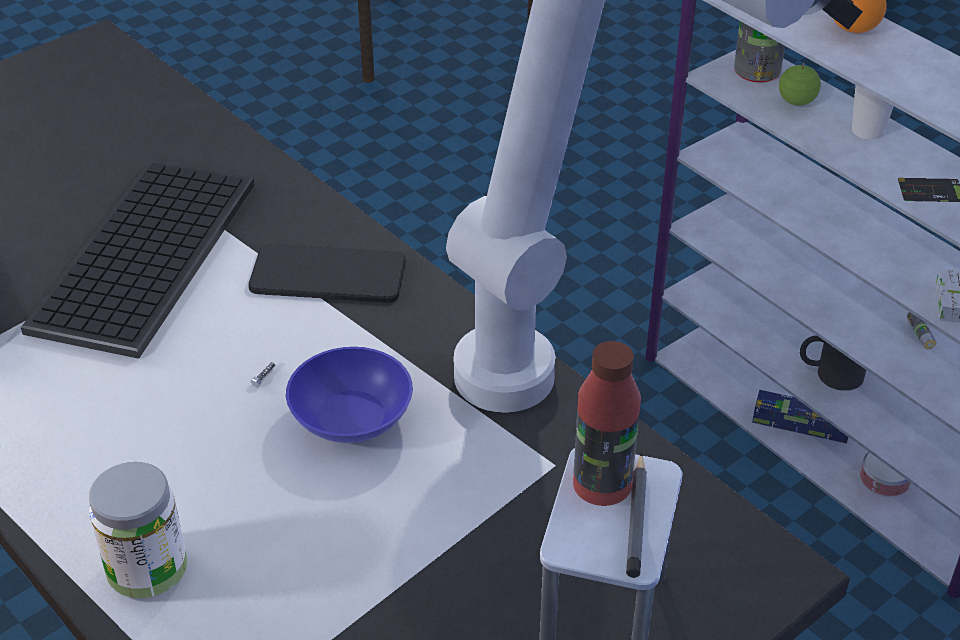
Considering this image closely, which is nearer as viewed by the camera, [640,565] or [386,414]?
[640,565]

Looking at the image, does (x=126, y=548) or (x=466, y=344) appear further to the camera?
(x=466, y=344)

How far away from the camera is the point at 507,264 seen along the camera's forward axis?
1.291 meters

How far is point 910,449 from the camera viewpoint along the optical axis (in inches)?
91.34

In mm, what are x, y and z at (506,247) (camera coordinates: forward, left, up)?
(1296, -23, 64)

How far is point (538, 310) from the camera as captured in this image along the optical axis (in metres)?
2.803

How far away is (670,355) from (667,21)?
1206 millimetres

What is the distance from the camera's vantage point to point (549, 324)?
2.773 m

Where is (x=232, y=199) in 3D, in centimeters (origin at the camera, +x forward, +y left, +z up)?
(164.3, 27.8, 13.5)

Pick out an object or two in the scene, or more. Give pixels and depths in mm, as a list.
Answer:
- jar [137,529]: 1191 mm
- keyboard [139,259]: 1560 mm

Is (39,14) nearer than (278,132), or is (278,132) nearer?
(278,132)

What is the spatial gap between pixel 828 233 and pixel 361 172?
1.202m

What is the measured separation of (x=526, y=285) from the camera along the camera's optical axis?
4.317 ft

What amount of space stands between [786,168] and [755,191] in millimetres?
85

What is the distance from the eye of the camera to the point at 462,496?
1.335 metres

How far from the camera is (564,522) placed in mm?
1140

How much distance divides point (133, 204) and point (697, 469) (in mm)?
700

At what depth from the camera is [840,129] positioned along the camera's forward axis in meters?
2.188
